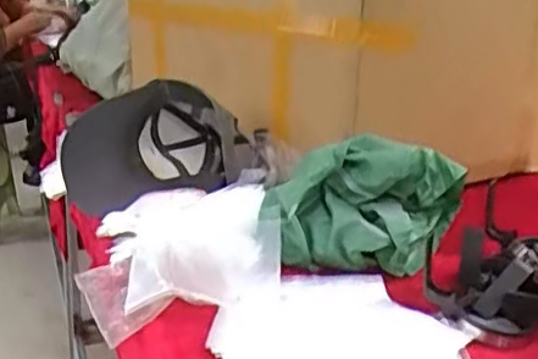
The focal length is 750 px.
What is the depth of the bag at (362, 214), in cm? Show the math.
Edges: (261, 205), (461, 205)
Real size ≈ 22.3 cm
Apparent size = 461 - 261 = 200 px
Distance = focal length × real size / apparent size = 750 × 22.3 / 200 = 83.6 cm
